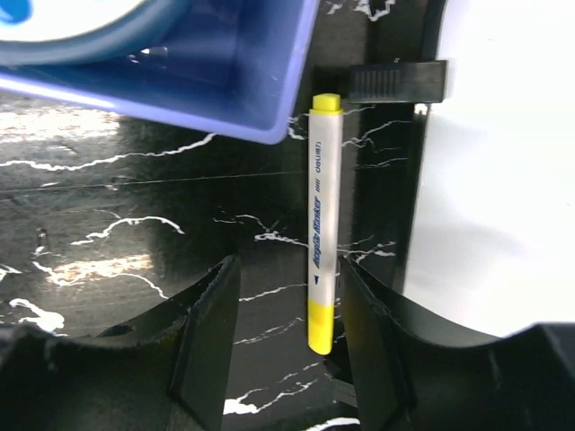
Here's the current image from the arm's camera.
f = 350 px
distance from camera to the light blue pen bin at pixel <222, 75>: 0.121 m
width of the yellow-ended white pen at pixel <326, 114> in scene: 0.012 m
